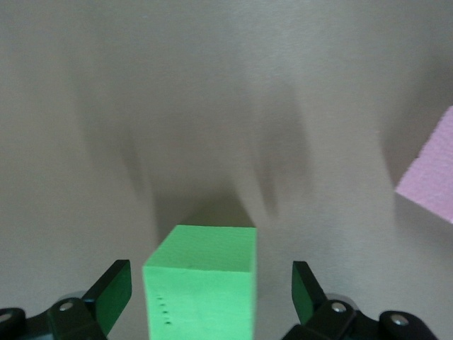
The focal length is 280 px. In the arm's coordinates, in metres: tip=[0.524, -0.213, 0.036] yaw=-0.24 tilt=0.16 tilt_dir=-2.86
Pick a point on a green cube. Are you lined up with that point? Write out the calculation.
Green cube: pixel (201, 290)
Where the gripper would land: (211, 276)
Error right in the picture ≈ -0.001 m
Error up in the picture ≈ 0.002 m
Picture right, in the arm's axes = (cos(yaw), sin(yaw)) = (cos(-0.24), sin(-0.24)) = (0.971, -0.238)
Picture up, in the arm's axes = (-sin(yaw), cos(yaw)) = (0.238, 0.971)
Move = error right × picture right + error up × picture up = -0.001 × (0.971, -0.238) + 0.002 × (0.238, 0.971) = (0.000, 0.002) m
New position = tip + move = (0.524, -0.213) + (0.000, 0.002) = (0.524, -0.211) m
Length of the move = √(0.000² + 0.002²) = 0.002 m
Lined up (within 0.02 m)? 0.002 < 0.02, so yes
